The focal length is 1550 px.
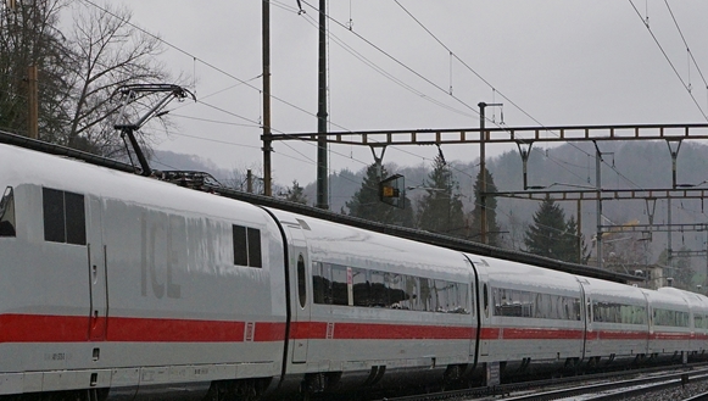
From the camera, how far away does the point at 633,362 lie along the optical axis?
54.8 meters

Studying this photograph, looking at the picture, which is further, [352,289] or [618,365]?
[618,365]

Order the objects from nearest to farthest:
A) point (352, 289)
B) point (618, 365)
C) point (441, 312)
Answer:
1. point (352, 289)
2. point (441, 312)
3. point (618, 365)

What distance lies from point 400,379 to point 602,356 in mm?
20110

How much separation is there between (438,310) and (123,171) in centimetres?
1288

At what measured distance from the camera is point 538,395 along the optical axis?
30.8 meters

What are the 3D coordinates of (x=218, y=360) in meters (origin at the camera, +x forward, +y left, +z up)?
(19.73, 1.74, -2.05)

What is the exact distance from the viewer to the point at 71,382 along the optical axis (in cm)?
1566

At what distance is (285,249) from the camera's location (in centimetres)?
2252

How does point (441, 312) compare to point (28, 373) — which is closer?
point (28, 373)

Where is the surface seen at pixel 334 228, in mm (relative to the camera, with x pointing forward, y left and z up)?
(25442, 322, -462)

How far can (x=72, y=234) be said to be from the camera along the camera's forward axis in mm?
15740

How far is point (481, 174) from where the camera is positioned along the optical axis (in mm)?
49694

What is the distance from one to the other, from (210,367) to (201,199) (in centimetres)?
214

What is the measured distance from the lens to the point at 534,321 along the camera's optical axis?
128 feet

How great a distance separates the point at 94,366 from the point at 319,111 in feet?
54.7

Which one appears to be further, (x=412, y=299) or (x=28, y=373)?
(x=412, y=299)

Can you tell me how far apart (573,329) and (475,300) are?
10.5 m

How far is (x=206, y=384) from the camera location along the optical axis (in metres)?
19.6

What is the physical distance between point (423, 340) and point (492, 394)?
3713 millimetres

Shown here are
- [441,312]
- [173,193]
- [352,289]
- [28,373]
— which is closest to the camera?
[28,373]

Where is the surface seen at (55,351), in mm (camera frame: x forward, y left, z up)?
(15271, 2980, -1507)

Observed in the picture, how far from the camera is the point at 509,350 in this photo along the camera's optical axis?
36679 mm
